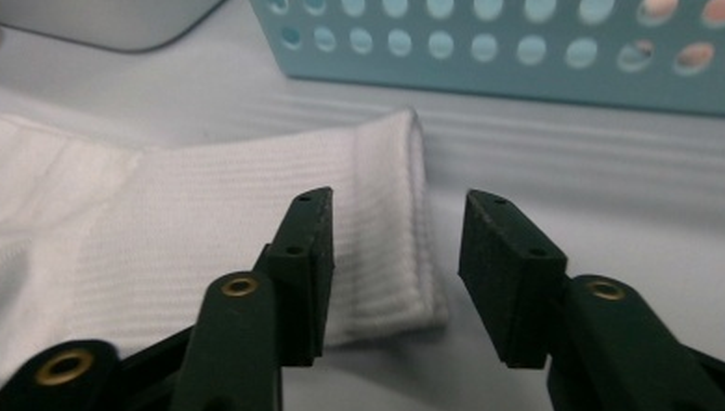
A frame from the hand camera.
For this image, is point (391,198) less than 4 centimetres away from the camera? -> No
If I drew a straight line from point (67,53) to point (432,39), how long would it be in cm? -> 21
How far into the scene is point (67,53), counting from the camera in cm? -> 23
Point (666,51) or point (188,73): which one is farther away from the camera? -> point (188,73)
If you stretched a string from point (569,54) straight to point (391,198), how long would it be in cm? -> 8
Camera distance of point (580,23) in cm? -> 12
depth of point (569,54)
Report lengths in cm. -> 13
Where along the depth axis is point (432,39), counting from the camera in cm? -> 14
